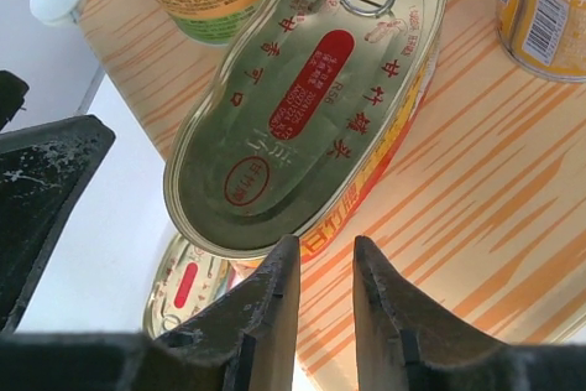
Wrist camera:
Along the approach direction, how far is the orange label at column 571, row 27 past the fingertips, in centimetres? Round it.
7 centimetres
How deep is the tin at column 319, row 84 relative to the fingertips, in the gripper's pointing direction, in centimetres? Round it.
6 centimetres
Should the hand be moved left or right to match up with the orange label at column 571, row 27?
Right
